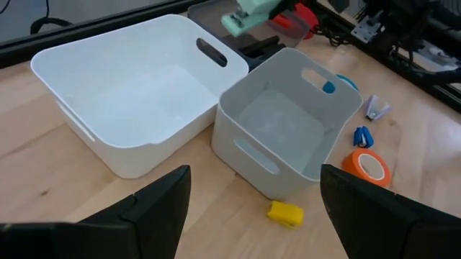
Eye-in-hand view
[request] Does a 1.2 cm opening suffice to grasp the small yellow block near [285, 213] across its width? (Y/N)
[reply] N
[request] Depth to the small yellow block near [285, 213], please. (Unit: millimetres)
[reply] ~260 mm
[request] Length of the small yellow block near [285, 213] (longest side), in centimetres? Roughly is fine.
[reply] ~4 cm
